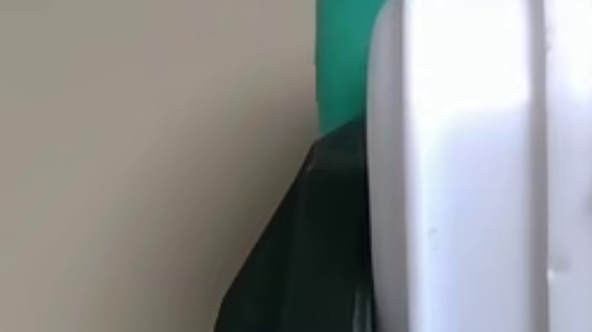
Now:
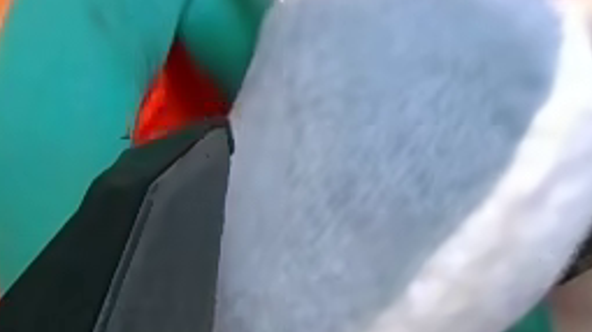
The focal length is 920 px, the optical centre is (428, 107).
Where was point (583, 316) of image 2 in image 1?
out of view
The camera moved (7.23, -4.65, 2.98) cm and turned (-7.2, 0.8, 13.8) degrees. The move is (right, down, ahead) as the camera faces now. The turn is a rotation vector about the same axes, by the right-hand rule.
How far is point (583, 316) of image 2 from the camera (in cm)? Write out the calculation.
In image 1: out of view, so can't triangulate
Depth by eye: about 38.1 cm
